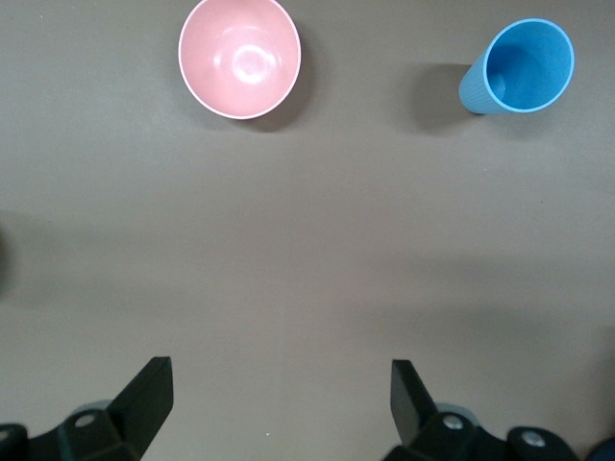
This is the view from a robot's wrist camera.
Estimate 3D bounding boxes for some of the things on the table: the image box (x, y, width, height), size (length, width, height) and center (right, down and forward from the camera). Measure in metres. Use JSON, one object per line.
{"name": "blue plastic cup", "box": [459, 18, 116, 96], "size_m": [0.085, 0.081, 0.102], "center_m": [0.211, -0.165, 0.396]}

